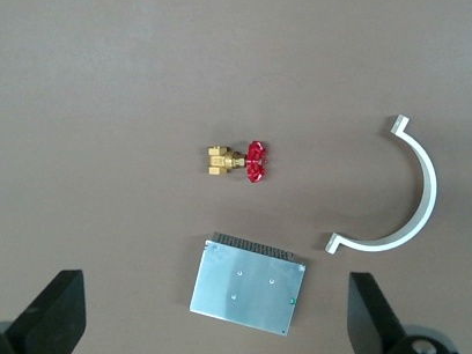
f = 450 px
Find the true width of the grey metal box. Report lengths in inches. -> Around 5.1in
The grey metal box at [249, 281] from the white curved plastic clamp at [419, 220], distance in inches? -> Around 9.0in
